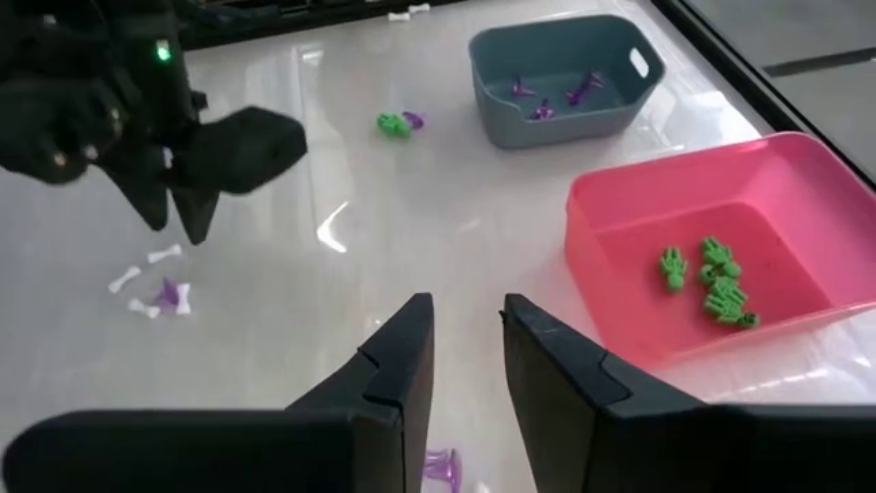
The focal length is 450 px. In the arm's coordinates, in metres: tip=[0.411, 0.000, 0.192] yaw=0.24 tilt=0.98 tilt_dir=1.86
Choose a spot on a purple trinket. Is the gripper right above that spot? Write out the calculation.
Purple trinket: pixel (441, 470)
Where the gripper would land: (476, 460)
Error right in the image ≈ -0.021 m
Error up in the image ≈ -0.005 m
Image right, in the arm's axes = (cos(yaw), sin(yaw)) = (cos(0.24), sin(0.24)) = (0.971, 0.238)
Image up, in the arm's axes = (-sin(yaw), cos(yaw)) = (-0.238, 0.971)
Move = error right × image right + error up × image up = -0.021 × (0.971, 0.238) + (-0.005) × (-0.238, 0.971) = (-0.019, -0.010) m
Goal = tip + move = (0.411, 0.000) + (-0.019, -0.010) = (0.392, -0.010) m
Distance to move = √((-0.019)² + (-0.010)²) = 0.021 m
Lined up (within 0.02 m)? 0.021 ≥ 0.02, so no
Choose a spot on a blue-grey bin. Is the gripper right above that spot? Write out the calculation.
Blue-grey bin: pixel (623, 111)
Where the gripper would land: (476, 460)
Error right in the image ≈ 0.134 m
Error up in the image ≈ 0.254 m
Image right, in the arm's axes = (cos(yaw), sin(yaw)) = (cos(0.24), sin(0.24)) = (0.971, 0.238)
Image up, in the arm's axes = (-sin(yaw), cos(yaw)) = (-0.238, 0.971)
Move = error right × image right + error up × image up = 0.134 × (0.971, 0.238) + 0.254 × (-0.238, 0.971) = (0.070, 0.279) m
Goal = tip + move = (0.411, 0.000) + (0.070, 0.279) = (0.481, 0.279) m
Distance to move = √(0.070² + 0.279²) = 0.288 m
Lined up (within 0.02 m)? 0.288 ≥ 0.02, so no
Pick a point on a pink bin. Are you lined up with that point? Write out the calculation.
Pink bin: pixel (808, 178)
Where the gripper would land: (476, 460)
Error right in the image ≈ 0.242 m
Error up in the image ≈ 0.170 m
Image right, in the arm's axes = (cos(yaw), sin(yaw)) = (cos(0.24), sin(0.24)) = (0.971, 0.238)
Image up, in the arm's axes = (-sin(yaw), cos(yaw)) = (-0.238, 0.971)
Move = error right × image right + error up × image up = 0.242 × (0.971, 0.238) + 0.170 × (-0.238, 0.971) = (0.195, 0.223) m
Goal = tip + move = (0.411, 0.000) + (0.195, 0.223) = (0.606, 0.223) m
Distance to move = √(0.195² + 0.223²) = 0.296 m
Lined up (within 0.02 m)? 0.296 ≥ 0.02, so no
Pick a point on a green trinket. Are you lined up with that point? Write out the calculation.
Green trinket: pixel (394, 123)
Where the gripper would land: (476, 460)
Error right in the image ≈ -0.061 m
Error up in the image ≈ 0.280 m
Image right, in the arm's axes = (cos(yaw), sin(yaw)) = (cos(0.24), sin(0.24)) = (0.971, 0.238)
Image up, in the arm's axes = (-sin(yaw), cos(yaw)) = (-0.238, 0.971)
Move = error right × image right + error up × image up = -0.061 × (0.971, 0.238) + 0.280 × (-0.238, 0.971) = (-0.126, 0.257) m
Goal = tip + move = (0.411, 0.000) + (-0.126, 0.257) = (0.285, 0.257) m
Distance to move = √((-0.126)² + 0.257²) = 0.286 m
Lined up (within 0.02 m)? 0.286 ≥ 0.02, so no
